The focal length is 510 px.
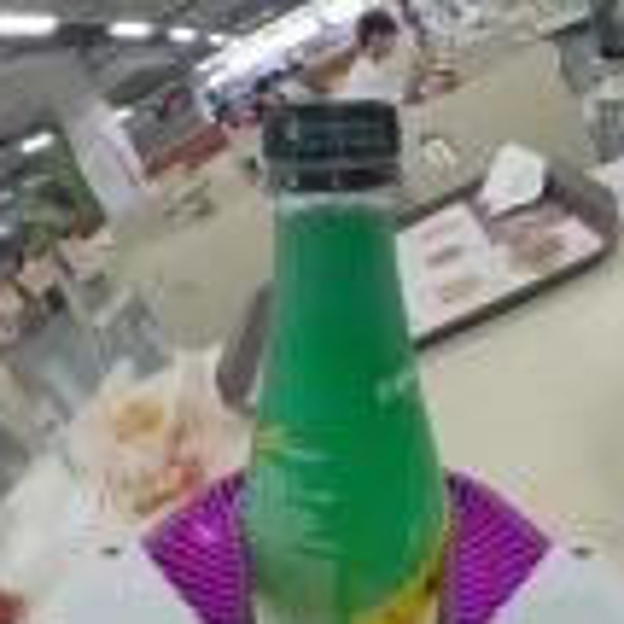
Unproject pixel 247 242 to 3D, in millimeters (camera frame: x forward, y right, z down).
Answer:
(849, -109, -117)

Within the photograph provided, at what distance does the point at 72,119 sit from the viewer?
629.2 cm

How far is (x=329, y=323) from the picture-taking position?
0.284ft

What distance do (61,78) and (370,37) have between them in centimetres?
570.7

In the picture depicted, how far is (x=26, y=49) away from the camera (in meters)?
4.111

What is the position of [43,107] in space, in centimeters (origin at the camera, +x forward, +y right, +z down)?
(636.4, -406.3, -292.5)

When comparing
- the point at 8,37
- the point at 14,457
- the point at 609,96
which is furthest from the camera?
the point at 8,37

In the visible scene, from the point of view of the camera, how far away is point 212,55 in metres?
6.865

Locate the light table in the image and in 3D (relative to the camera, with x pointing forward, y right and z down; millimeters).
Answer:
(574, 387), at (289, 164, 50)

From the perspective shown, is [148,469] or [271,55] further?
[271,55]

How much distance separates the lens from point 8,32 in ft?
11.095

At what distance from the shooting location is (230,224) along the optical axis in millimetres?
849

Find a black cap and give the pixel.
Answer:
[329,142]

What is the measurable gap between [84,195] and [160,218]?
18.549 ft

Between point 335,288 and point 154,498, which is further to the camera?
point 154,498

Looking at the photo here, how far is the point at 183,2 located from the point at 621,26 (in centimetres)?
644.0

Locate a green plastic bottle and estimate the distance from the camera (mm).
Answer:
(335, 416), 89 mm

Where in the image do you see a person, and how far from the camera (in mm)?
(376,55), 2323 mm

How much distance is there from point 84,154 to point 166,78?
1.731 meters

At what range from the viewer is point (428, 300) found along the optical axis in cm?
46.3

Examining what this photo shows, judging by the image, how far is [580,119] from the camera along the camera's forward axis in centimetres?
76.4
